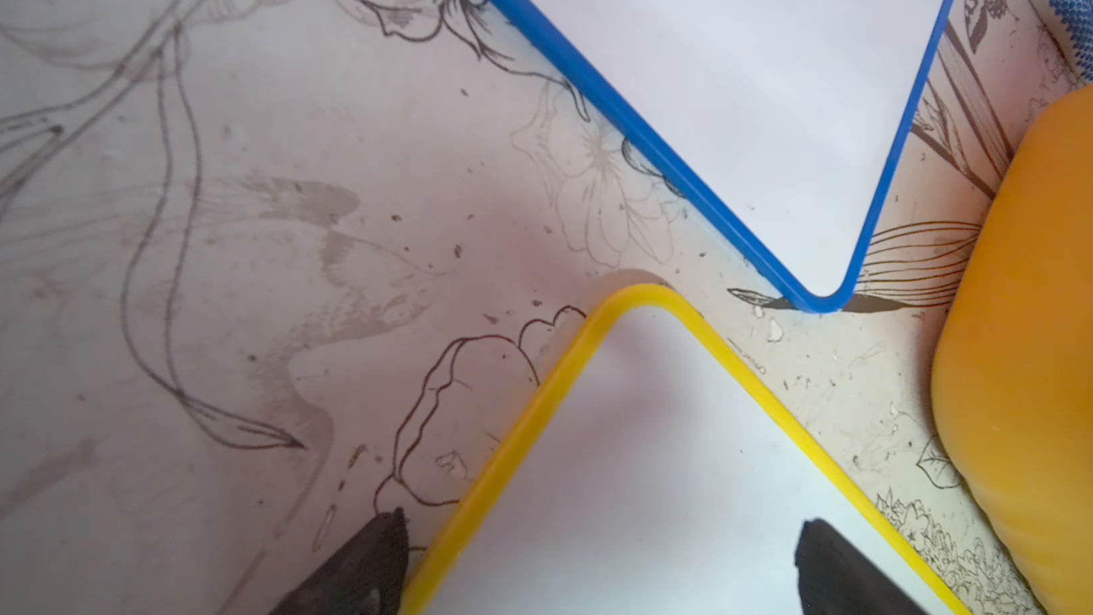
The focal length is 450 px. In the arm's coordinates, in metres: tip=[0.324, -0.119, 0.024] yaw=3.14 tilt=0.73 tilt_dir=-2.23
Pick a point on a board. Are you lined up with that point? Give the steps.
Board: pixel (609, 577)
Spot straight below the gripper: (571, 514)
Gap right in the picture ≈ 0.010 m
Gap up in the picture ≈ -0.016 m
Picture right, in the arm's axes = (cos(yaw), sin(yaw)) = (cos(3.14), sin(3.14)) = (-1.000, 0.002)
Picture up, in the arm's axes = (-sin(yaw), cos(yaw)) = (-0.002, -1.000)
Move = gap right * picture right + gap up * picture up = 0.010 * (-1.000, 0.002) + (-0.016) * (-0.002, -1.000) = (-0.010, 0.016) m
Goal = tip + move = (0.324, -0.119) + (-0.010, 0.016) = (0.314, -0.103) m
Length of the move = sqrt((-0.010)^2 + 0.016^2) = 0.019 m
Lined up (within 0.02 m)? 0.019 < 0.02, so yes
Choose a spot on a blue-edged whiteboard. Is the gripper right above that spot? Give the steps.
Blue-edged whiteboard: pixel (747, 19)
Spot straight below the gripper: (571, 514)
Gap right in the picture ≈ 0.061 m
Gap up in the picture ≈ 0.136 m
Picture right, in the arm's axes = (cos(yaw), sin(yaw)) = (cos(3.14), sin(3.14)) = (-1.000, 0.002)
Picture up, in the arm's axes = (-sin(yaw), cos(yaw)) = (-0.002, -1.000)
Move = gap right * picture right + gap up * picture up = 0.061 * (-1.000, 0.002) + 0.136 * (-0.002, -1.000) = (-0.061, -0.136) m
Goal = tip + move = (0.324, -0.119) + (-0.061, -0.136) = (0.263, -0.255) m
Length of the move = sqrt((-0.061)^2 + (-0.136)^2) = 0.149 m
Lined up (within 0.02 m)? 0.149 >= 0.02, so no
